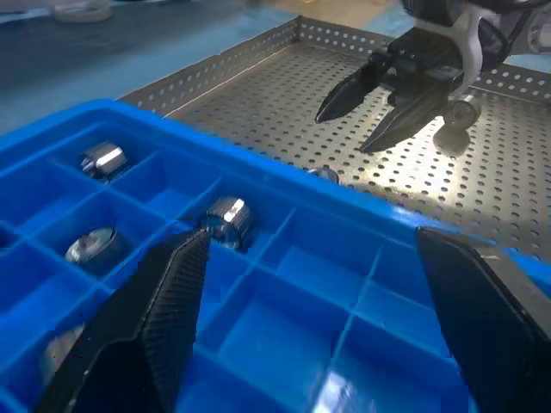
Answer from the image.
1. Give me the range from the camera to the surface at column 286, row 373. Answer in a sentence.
The surface at column 286, row 373 lies at roughly 16.3 cm from the camera.
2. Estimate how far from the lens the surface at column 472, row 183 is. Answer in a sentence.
From where the picture was taken, the surface at column 472, row 183 is about 30.3 cm away.
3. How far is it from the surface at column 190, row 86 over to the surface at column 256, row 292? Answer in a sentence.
The distance separating the surface at column 190, row 86 and the surface at column 256, row 292 is roughly 28.5 cm.
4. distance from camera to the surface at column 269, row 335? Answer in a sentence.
Judging by eye, the surface at column 269, row 335 is 17.7 cm from the camera.
